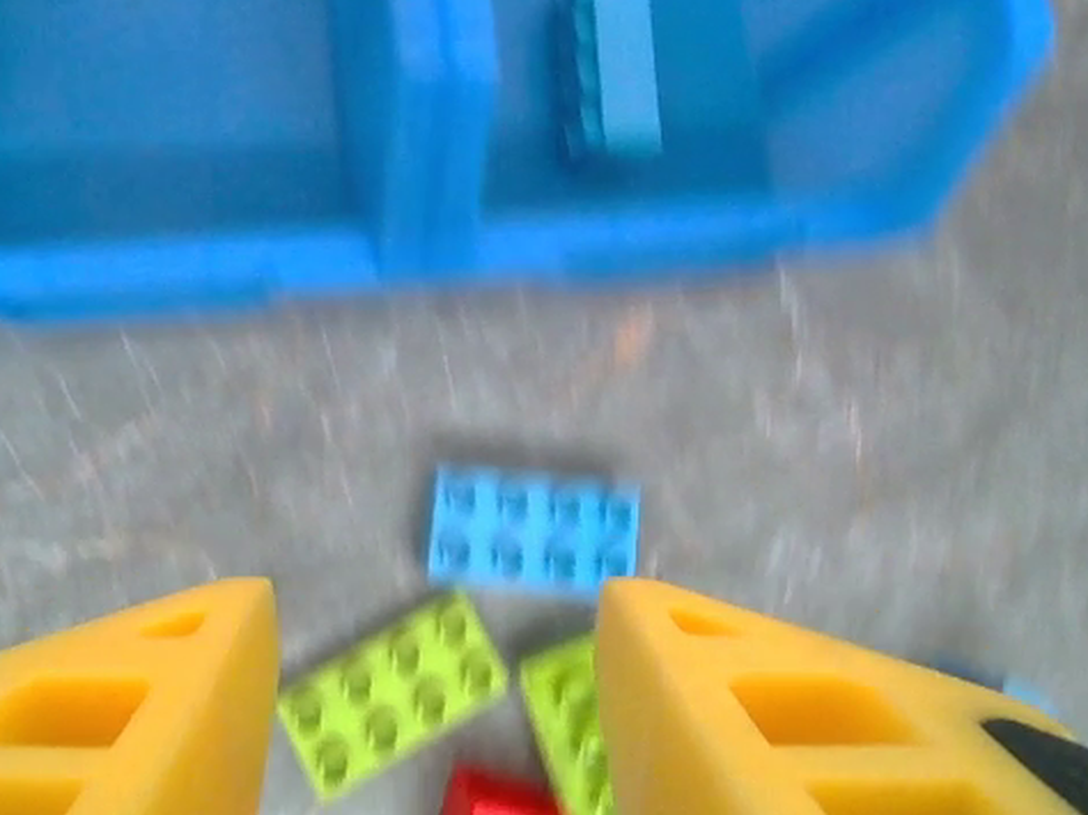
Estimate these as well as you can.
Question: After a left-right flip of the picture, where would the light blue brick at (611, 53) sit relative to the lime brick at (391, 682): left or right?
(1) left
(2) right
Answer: 1

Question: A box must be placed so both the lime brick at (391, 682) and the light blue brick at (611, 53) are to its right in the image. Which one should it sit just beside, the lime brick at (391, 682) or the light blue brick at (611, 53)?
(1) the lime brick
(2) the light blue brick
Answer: 1

